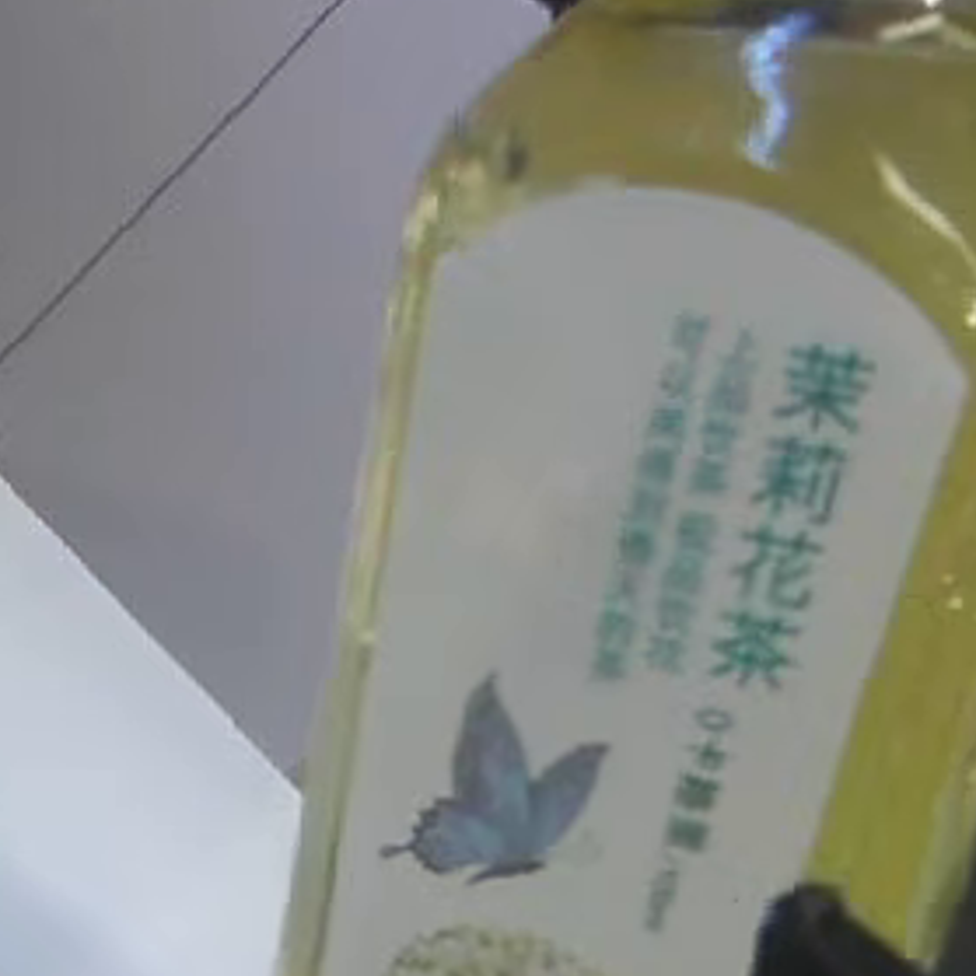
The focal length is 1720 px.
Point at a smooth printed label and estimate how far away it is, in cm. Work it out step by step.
Location: (606, 834)
Endpoints: (362, 732), (797, 877)
Apparent size = √((797 - 362)² + (877 - 732)²) = 459 px
Real size ≈ 3.7 cm
Distance from the camera = focal length × real size / apparent size = 1720 × 3.7 / 459 = 13.9 cm
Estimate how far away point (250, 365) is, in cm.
107.4
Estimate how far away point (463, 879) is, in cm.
14.5
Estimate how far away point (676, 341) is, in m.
0.124
